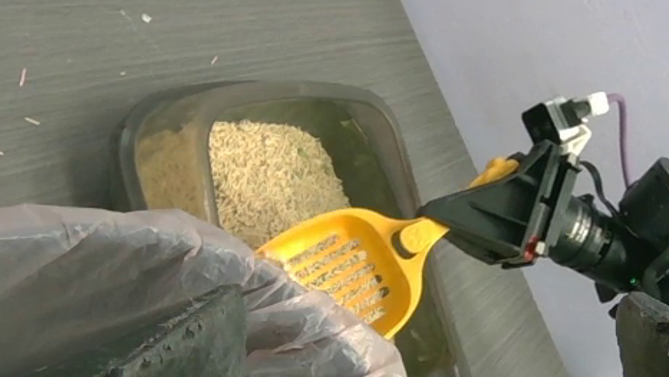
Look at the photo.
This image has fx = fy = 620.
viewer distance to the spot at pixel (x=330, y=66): 69.9 cm
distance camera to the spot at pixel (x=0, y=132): 44.9 cm
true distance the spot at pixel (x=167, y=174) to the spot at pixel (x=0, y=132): 11.7 cm
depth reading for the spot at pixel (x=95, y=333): 22.5 cm
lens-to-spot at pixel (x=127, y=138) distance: 43.7 cm
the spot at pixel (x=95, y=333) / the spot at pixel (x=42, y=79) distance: 31.0 cm
